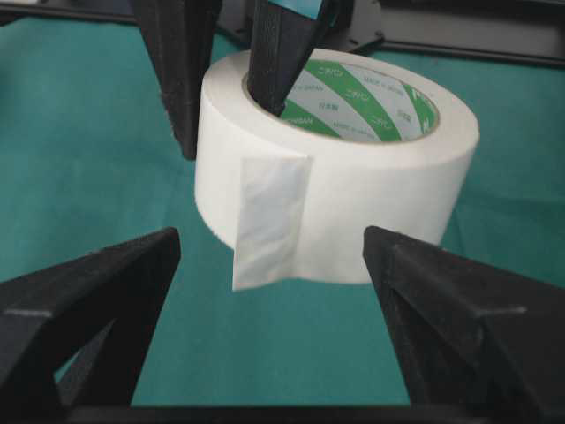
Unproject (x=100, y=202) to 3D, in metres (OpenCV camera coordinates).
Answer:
(-0.147, -0.015, 0.471)

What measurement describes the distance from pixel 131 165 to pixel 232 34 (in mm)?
224

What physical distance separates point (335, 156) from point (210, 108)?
0.043 m

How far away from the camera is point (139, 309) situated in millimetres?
131

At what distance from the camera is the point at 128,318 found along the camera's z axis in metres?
0.128

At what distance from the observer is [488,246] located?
18.94 inches

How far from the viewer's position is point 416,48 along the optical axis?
71.6 centimetres

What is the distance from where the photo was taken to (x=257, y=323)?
40.1 centimetres

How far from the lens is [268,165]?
0.514 ft

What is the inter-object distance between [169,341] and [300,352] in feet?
0.291

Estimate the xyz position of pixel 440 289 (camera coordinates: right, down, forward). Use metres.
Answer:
(0.029, 0.012, 0.103)

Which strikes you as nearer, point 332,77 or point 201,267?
point 332,77

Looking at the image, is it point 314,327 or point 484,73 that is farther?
point 484,73

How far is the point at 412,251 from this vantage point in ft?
0.407

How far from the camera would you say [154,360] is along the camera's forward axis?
0.373 m

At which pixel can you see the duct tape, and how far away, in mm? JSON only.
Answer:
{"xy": [380, 185], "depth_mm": 161}

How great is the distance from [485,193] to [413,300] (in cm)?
44.7

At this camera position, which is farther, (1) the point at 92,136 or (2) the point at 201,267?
(1) the point at 92,136
